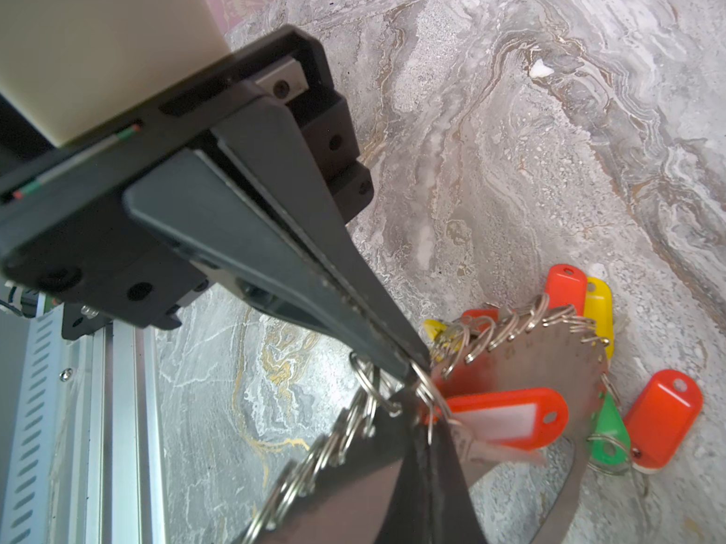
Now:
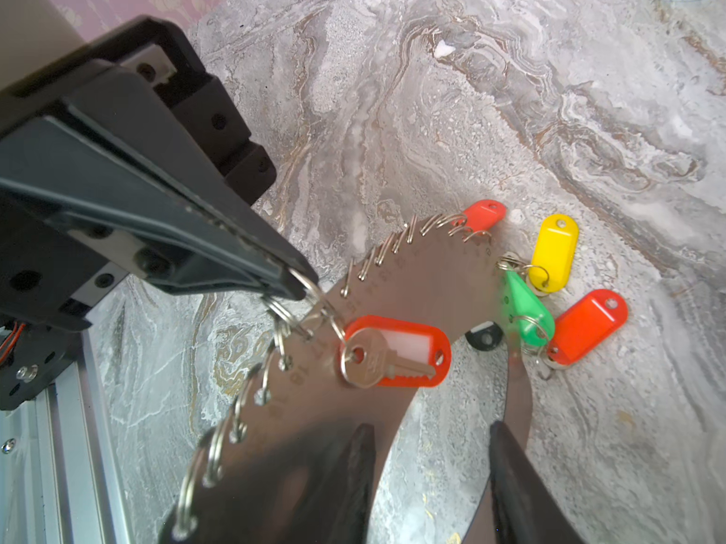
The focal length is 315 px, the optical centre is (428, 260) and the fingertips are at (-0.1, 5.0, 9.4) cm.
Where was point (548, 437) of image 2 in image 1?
[601, 522]
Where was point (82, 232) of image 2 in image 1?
[203, 264]
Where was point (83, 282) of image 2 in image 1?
[187, 292]
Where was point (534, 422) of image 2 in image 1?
[587, 501]
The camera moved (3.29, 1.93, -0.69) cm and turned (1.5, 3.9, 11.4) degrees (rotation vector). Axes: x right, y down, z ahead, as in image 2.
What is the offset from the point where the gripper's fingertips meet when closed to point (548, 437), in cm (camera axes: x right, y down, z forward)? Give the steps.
Match in image 1: (601, 522)
Lens distortion: small
Without the rotation = (601, 522) rotated by (-1.5, -3.9, -11.4) degrees = (625, 489)
Shift in x = 625 - 548 = 77 px
Pixels from centre = 625 - 428 = 197 px
Depth = (focal length × move right - pixels from centre × move ahead) / shift = (315 × 3.29 - 197 × (-0.69)) / 77 = (1036.35 - (-135.93)) / 77 = 1172.28 / 77 = 15.2 cm
Right of the camera ≈ 5.8 cm
Down from the camera ≈ 7.9 cm
Offset = (right, down, depth) - fingertips = (5.8, 7.9, 15.2) - (-0.1, 5.0, 9.4) = (5.9, 2.9, 5.8) cm
Between the fingers? no
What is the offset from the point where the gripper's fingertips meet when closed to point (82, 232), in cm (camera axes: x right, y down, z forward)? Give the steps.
Match in image 1: (203, 264)
Lens distortion: small
Without the rotation = (203, 264) rotated by (-1.5, -3.9, -11.4) degrees = (175, 322)
Shift in x = 175 - 82 = 93 px
Pixels from centre = 175 - 428 = -253 px
Depth = (focal length × move right - pixels from centre × move ahead) / shift = (315 × 3.29 - (-253) × (-0.69)) / 93 = (1036.35 - 174.57) / 93 = 861.78 / 93 = 9.3 cm
Right of the camera = (x - centre x) × depth / focal length = (82 - 428) × 9.3 / 315 = -10.2 cm
Down from the camera = (y - centre y) × depth / focal length = (232 - 260) × 9.3 / 315 = -0.8 cm
Offset = (right, down, depth) - fingertips = (-10.2, -0.8, 9.3) - (-0.1, 5.0, 9.4) = (-10.1, -5.8, -0.1) cm
Between the fingers? no
